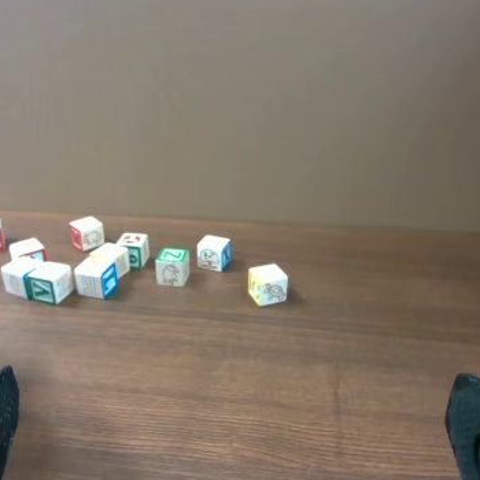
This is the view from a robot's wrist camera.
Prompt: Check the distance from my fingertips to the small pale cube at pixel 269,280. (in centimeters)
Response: Something like 34.9 cm.

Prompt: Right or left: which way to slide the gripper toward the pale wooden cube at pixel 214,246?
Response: Left, that's it.

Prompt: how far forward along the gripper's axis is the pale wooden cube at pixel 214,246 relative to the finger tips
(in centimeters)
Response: 38.0 cm in the pointing direction.

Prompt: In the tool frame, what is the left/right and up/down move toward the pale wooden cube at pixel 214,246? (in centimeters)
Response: Move the gripper 2.3 cm to the left and 15.2 cm down.

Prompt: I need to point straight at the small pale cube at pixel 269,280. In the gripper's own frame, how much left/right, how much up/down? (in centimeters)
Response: The sideways and vertical offset from the gripper's axis to the small pale cube at pixel 269,280 is 3.4 cm to the right and 15.6 cm down.

